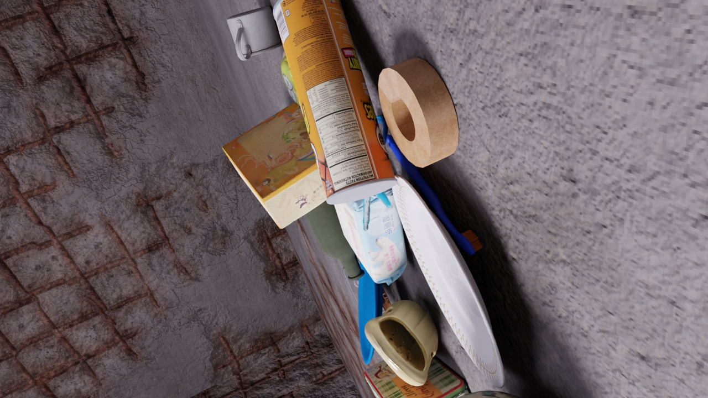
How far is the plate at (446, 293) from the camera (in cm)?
54.2
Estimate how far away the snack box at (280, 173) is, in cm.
78.1
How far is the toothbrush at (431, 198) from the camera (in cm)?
52.7
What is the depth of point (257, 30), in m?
0.851
